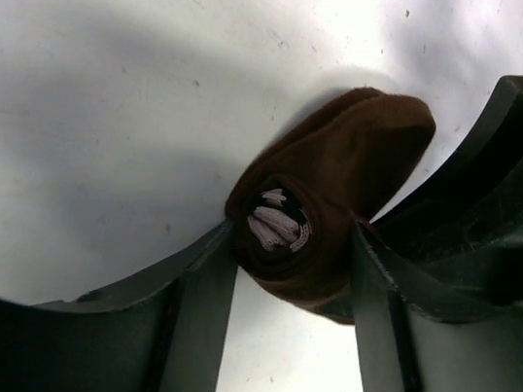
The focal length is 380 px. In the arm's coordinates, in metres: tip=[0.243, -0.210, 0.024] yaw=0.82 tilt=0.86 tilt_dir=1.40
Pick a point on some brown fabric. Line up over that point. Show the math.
Brown fabric: pixel (348, 158)
Spot straight below the gripper: (291, 227)
Gap right in the image ≈ 0.034 m
Gap up in the image ≈ 0.019 m
Image right, in the arm's axes = (cos(yaw), sin(yaw)) = (cos(0.82), sin(0.82)) = (0.682, 0.731)
Image up, in the arm's axes = (-sin(yaw), cos(yaw)) = (-0.731, 0.682)
Move = gap right · image right + gap up · image up = 0.034 · (0.682, 0.731) + 0.019 · (-0.731, 0.682) = (0.009, 0.038) m
New position = tip + move = (0.243, -0.210) + (0.009, 0.038) = (0.252, -0.172) m
Length of the move = √(0.009² + 0.038²) = 0.039 m
Lined up to begin with (within 0.02 m)? 0.039 ≥ 0.02, so no
